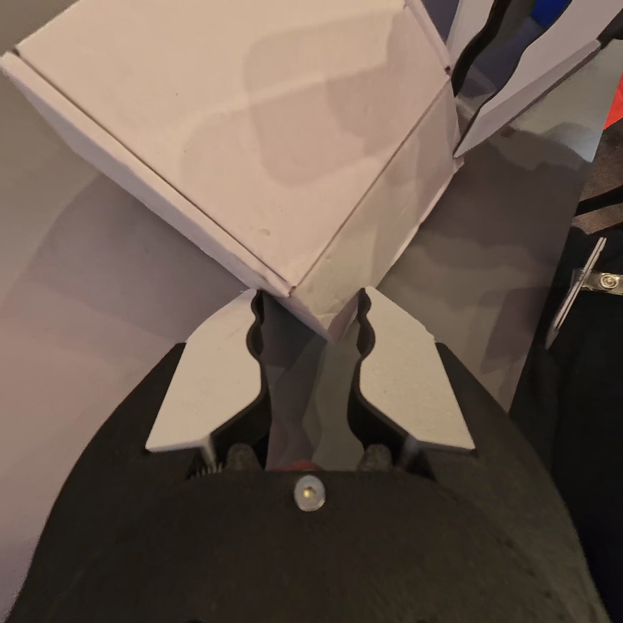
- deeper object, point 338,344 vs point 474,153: point 474,153
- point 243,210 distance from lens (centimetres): 9.8
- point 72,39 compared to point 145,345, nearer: point 72,39
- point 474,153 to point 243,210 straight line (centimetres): 21.2
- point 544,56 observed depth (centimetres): 12.0
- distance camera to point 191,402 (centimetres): 7.0
